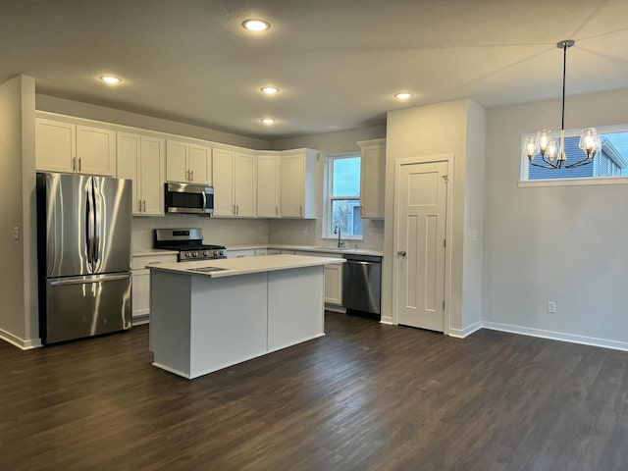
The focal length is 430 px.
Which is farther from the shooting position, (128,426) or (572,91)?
(572,91)

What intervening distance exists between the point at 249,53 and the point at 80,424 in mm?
2912

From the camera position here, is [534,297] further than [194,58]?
Yes

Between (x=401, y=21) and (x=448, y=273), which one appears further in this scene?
(x=448, y=273)

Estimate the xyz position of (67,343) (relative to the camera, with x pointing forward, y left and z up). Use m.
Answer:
(4.40, 2.51, -1.10)

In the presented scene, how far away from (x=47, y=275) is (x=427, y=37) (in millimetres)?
4039

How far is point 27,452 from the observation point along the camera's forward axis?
2357 mm

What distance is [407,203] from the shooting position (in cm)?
520

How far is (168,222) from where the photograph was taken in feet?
19.6

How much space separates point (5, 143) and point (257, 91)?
2.63 metres

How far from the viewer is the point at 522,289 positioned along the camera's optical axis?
4.94 meters

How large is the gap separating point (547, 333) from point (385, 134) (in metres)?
3.24

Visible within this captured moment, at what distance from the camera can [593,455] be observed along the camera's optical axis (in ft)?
7.91

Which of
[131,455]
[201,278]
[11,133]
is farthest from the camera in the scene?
[11,133]

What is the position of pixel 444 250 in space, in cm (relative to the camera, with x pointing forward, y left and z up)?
(490, -148, -17)

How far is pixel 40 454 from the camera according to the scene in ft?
7.68

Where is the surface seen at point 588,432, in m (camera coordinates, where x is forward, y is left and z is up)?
(2.68, -1.70, -1.22)

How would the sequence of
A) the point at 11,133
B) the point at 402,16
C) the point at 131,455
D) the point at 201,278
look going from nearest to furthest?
1. the point at 131,455
2. the point at 402,16
3. the point at 201,278
4. the point at 11,133

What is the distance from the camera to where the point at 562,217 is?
4.66 meters

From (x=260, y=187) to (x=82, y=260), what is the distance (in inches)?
119

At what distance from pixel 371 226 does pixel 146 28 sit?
397 cm

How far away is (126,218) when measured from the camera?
479cm

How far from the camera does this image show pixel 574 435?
8.66 feet
